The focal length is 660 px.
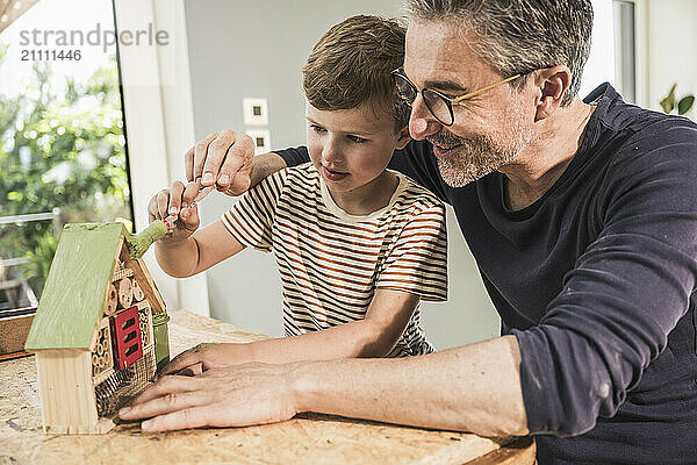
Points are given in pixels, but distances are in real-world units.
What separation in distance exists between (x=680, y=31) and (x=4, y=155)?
3.81 meters

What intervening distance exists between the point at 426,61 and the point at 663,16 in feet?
11.9

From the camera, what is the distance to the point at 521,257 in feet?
3.85

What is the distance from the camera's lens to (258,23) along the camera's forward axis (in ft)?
7.56

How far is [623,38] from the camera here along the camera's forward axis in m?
4.02

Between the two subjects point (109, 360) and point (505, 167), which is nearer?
point (109, 360)

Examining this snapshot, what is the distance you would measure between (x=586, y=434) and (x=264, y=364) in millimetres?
528

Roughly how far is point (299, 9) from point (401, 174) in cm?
139

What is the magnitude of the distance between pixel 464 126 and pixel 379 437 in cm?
50

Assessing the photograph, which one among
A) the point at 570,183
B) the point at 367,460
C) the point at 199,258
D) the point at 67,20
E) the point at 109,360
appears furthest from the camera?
the point at 67,20

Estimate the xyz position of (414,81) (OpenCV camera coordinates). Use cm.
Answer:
(10, -24, 103)

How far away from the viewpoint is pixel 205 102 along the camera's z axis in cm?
217

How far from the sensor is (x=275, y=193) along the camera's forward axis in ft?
4.29

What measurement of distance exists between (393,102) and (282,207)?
318mm

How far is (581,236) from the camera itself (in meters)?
1.02

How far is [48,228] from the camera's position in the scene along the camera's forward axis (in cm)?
210

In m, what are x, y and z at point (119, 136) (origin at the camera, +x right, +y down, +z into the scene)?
(-0.75, -0.31, 2.15)

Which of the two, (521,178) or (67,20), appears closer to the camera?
(521,178)

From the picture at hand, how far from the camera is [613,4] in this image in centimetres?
392

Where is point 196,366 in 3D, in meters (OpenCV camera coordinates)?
(-0.22, 0.20, 0.98)

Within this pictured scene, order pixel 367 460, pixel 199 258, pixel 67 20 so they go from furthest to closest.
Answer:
pixel 67 20 > pixel 199 258 > pixel 367 460

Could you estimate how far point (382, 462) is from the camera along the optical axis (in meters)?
0.72

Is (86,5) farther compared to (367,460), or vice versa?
(86,5)
